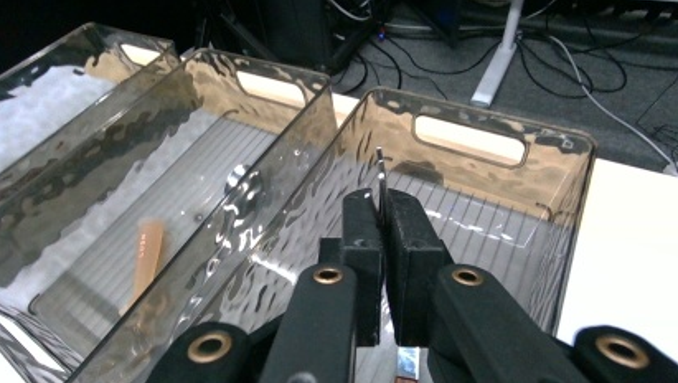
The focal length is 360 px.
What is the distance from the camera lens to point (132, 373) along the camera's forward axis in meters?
0.205

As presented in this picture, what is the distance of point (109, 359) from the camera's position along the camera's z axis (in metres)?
0.186

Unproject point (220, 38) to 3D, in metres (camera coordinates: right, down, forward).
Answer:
(-0.468, -0.602, 1.413)

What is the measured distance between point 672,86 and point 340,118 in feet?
4.739

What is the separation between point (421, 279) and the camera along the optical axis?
0.245 feet

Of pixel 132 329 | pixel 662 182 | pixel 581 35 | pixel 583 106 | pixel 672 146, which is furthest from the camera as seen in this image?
pixel 581 35

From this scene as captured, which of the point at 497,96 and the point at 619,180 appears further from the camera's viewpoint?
the point at 497,96

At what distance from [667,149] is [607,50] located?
20.21 inches

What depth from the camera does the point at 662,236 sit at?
25.2 cm

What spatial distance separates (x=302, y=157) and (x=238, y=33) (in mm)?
1278

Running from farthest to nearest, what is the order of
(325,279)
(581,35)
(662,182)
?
(581,35), (662,182), (325,279)

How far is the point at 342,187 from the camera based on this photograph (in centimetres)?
28.6

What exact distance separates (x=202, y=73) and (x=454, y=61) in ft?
4.333

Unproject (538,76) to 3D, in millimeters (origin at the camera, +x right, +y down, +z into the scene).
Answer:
(752, -432, 1337)

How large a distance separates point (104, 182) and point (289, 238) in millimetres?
186

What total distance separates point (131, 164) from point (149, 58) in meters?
0.156

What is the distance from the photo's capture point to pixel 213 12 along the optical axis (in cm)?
135.5

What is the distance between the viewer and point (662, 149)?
1.066m

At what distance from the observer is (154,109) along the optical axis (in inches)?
12.88

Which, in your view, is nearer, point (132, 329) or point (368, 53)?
point (132, 329)

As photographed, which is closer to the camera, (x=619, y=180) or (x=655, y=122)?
(x=619, y=180)

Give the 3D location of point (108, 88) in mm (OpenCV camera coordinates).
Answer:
(-299, -134, 463)

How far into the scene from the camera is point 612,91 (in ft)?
4.061
